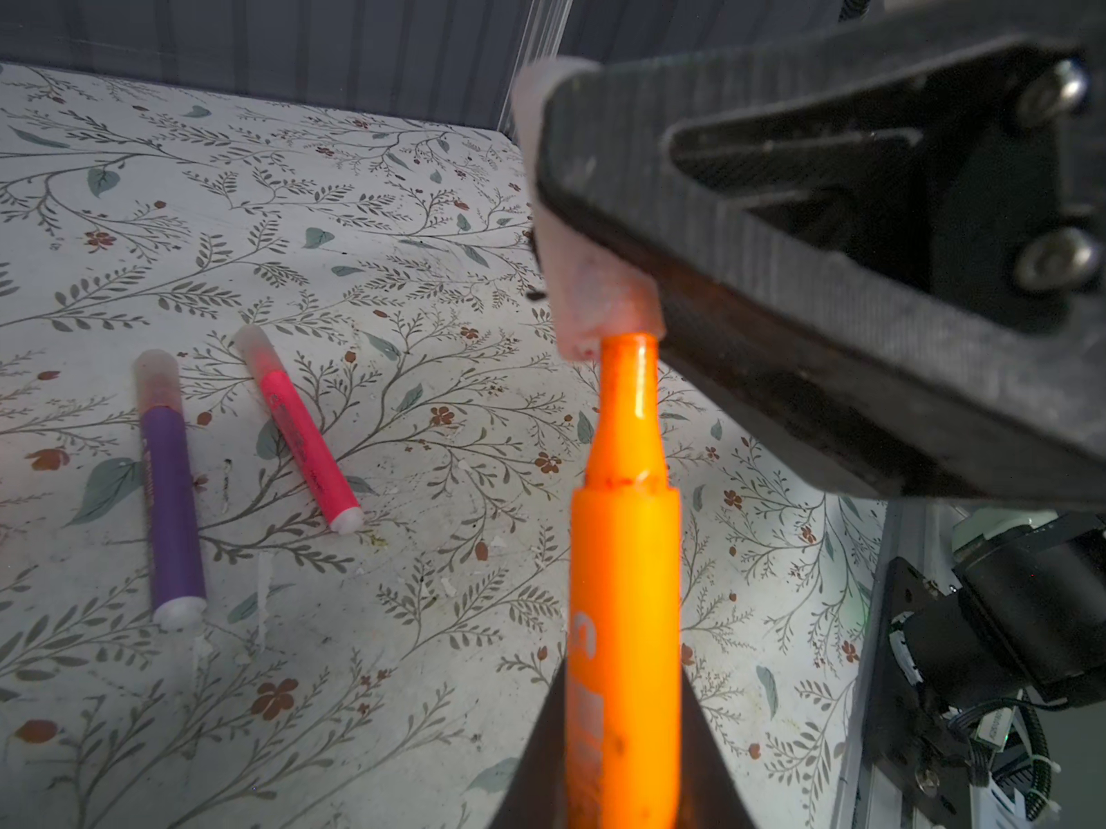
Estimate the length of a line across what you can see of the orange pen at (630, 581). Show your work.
Actual size ≈ 1.4 cm
Endpoints: (571, 580), (679, 582)
Size in pixels = √((679 − 571)² + (582 − 580)²) = 108 px
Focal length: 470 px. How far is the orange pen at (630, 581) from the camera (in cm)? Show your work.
Depth = focal length × actual size / size in pixels = 470 × 1.4 / 108 = 6.1 cm
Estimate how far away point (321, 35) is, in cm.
49.5
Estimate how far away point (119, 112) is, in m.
0.349
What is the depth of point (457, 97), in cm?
65.5
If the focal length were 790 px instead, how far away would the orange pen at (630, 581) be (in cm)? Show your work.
Depth = focal length × actual size / size in pixels = 790 × 1.4 / 108 = 10.2 cm
